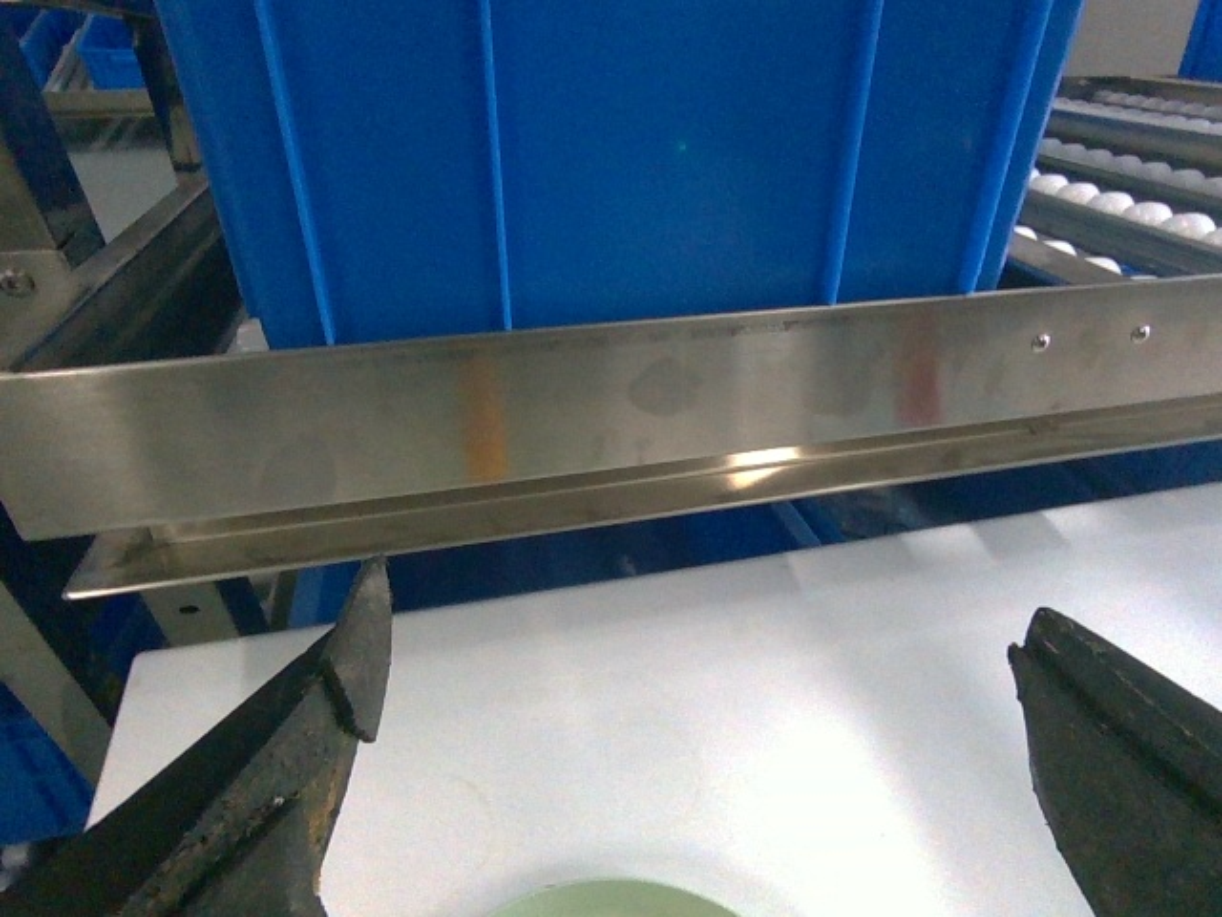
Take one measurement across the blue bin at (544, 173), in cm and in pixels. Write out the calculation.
True size ≈ 31.2 cm
Edge pixels: (210, 173), (1026, 173)
Apparent size = 1026 - 210 = 816 px
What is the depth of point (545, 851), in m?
0.32
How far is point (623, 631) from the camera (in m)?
0.41
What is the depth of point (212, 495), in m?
0.30
